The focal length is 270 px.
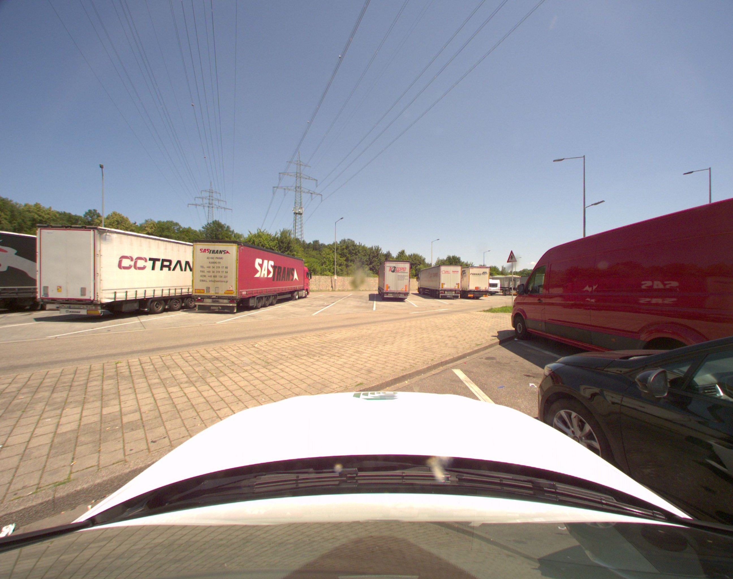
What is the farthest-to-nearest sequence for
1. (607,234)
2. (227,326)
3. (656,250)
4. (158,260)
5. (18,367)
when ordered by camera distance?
(158,260)
(227,326)
(18,367)
(607,234)
(656,250)

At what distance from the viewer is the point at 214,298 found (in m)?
16.2

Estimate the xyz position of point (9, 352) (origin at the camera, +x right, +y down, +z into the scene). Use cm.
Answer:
(-880, 156, 667)

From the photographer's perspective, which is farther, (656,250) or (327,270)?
(327,270)

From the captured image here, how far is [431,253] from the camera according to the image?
68.6 meters

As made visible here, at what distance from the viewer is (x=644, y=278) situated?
4066 millimetres

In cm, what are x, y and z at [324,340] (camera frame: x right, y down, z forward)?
(-124, 137, 723)

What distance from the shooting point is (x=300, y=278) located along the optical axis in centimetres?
2706

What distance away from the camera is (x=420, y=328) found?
30.5ft

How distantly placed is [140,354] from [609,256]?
9727 millimetres

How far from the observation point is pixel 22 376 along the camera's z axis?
4.23 m

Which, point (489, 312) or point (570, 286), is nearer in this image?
point (570, 286)

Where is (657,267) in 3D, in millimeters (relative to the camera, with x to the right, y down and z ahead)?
(4036, -285, 3866)

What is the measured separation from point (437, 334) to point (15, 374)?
8.49m

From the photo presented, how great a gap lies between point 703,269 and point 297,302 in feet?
77.4

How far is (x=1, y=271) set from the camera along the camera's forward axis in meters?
13.1

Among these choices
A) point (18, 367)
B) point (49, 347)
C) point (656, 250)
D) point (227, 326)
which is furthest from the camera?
point (227, 326)

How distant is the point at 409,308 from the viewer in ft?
64.2

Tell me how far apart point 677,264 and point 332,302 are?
879 inches

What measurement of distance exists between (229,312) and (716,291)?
17.7 metres

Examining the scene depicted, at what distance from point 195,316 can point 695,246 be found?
1705 centimetres

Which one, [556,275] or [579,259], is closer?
[579,259]

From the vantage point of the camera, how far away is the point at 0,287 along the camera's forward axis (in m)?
13.0
